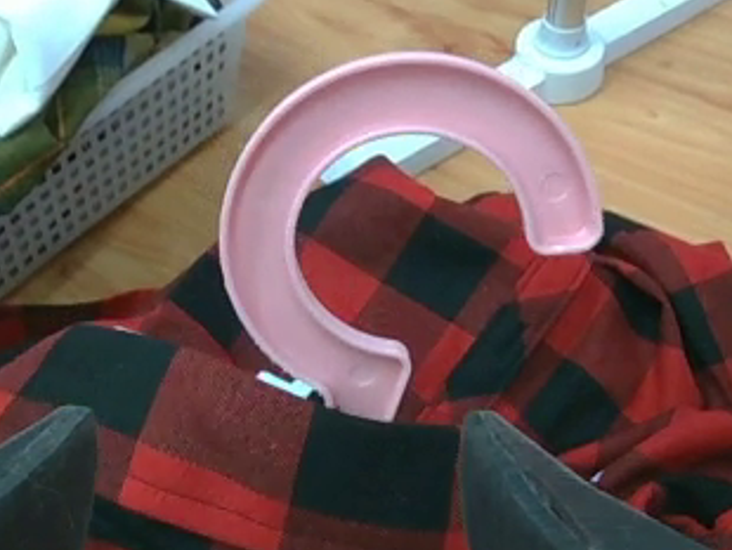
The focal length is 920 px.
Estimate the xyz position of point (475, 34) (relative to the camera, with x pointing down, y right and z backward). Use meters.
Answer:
(-0.169, 0.076, -0.658)

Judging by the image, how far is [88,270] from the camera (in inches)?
20.91

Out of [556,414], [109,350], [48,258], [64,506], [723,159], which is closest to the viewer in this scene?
[64,506]

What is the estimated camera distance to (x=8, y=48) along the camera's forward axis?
15.45 inches

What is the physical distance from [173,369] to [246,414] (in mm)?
22

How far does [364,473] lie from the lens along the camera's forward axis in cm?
21.0

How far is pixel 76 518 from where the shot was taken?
0.13 metres

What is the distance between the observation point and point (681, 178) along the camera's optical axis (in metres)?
0.55

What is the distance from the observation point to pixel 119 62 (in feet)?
1.49

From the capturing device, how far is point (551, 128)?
0.597ft

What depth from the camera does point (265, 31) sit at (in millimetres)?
677

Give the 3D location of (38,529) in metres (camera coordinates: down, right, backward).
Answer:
(0.033, -0.042, -0.115)

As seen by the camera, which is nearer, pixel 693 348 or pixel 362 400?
pixel 362 400

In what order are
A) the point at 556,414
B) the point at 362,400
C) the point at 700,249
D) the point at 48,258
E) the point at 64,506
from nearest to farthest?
the point at 64,506 → the point at 362,400 → the point at 556,414 → the point at 700,249 → the point at 48,258

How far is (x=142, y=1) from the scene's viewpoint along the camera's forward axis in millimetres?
476

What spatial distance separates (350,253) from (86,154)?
0.16m

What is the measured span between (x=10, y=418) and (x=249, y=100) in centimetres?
43.3

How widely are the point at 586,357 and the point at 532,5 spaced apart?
0.34m

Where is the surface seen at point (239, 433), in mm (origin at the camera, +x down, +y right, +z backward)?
(37, -29, -211)

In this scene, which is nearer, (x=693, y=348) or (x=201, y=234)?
(x=693, y=348)

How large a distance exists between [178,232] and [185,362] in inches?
13.32

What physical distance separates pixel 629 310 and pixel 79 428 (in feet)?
1.15

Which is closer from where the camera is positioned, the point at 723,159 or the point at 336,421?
the point at 336,421
